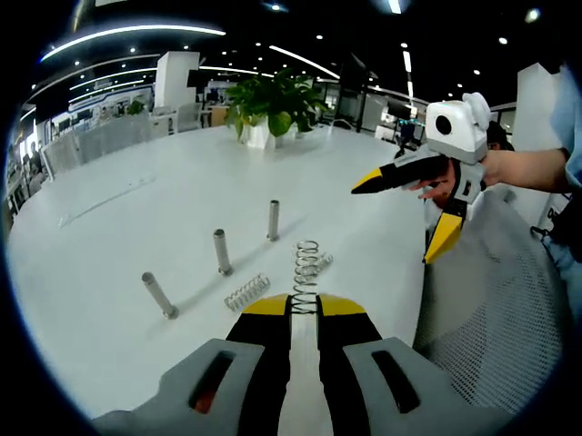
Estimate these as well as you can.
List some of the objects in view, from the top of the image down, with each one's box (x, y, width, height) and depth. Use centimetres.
green potted plant: [226, 69, 101, 79], 52.0 cm
gray mesh chair: [177, 103, 25, 30], 236.1 cm
metal pin: [267, 200, 12, 42], 23.9 cm
metal pin: [214, 229, 19, 47], 19.6 cm
metal pin: [142, 272, 36, 48], 13.5 cm

